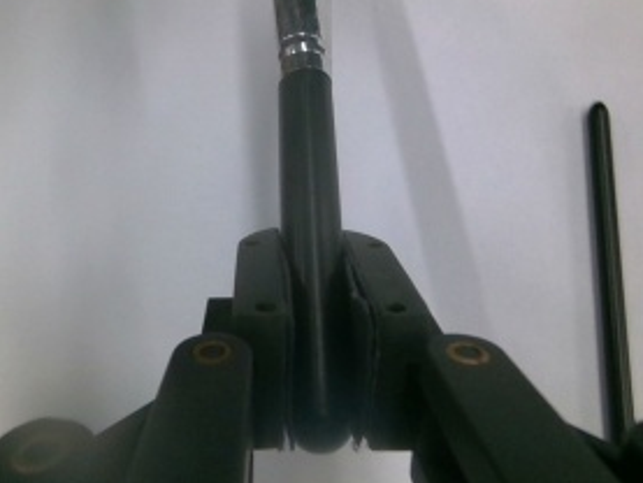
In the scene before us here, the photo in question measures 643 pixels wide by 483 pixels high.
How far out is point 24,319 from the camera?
0.16m

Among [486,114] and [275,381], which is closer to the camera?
[275,381]

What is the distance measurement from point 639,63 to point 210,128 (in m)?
0.14

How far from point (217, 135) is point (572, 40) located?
12.5 cm

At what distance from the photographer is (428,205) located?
6.60 inches

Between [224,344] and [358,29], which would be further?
[358,29]

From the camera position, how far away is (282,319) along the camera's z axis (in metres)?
0.07

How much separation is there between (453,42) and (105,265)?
142 mm

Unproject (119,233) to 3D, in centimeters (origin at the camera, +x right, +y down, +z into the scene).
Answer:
(-6.9, -0.3, 16.5)

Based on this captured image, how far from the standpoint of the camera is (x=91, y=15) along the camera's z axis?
0.605ft

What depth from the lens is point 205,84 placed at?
17.8 cm

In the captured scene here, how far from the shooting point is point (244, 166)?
17.1 centimetres

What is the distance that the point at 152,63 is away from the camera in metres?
0.18

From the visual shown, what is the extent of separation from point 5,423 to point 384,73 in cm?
17.2

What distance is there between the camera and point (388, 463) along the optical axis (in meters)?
0.15

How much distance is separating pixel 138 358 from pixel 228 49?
0.11 meters

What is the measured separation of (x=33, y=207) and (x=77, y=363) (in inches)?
2.25

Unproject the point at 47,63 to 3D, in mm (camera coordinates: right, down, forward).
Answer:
(-104, -67, 179)

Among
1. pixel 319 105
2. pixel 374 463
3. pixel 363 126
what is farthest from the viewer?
pixel 363 126

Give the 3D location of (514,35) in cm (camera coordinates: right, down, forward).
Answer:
(6.5, -7.1, 18.1)

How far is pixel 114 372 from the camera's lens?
155 mm

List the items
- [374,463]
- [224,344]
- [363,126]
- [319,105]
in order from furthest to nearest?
[363,126] → [374,463] → [319,105] → [224,344]
